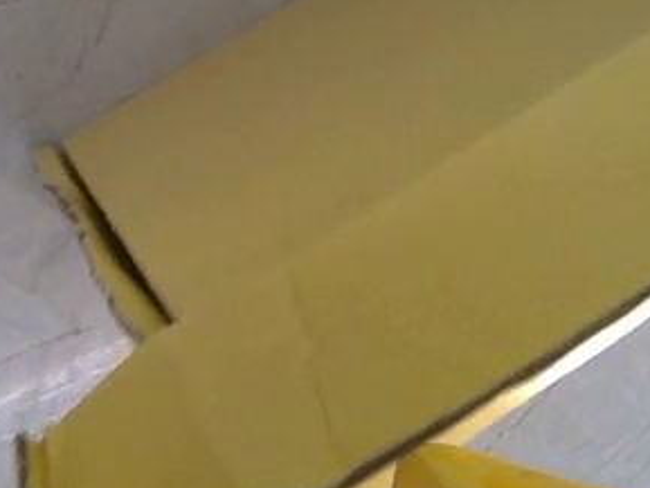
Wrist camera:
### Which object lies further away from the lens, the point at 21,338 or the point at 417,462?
the point at 21,338

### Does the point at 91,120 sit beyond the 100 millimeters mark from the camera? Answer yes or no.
yes

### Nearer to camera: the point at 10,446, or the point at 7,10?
the point at 7,10

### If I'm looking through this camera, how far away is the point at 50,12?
206 millimeters

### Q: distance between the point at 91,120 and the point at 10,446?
92 millimeters

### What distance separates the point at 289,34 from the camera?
211 millimeters

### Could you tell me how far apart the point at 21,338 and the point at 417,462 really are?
160 millimeters

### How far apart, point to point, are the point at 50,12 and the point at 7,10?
10 millimeters

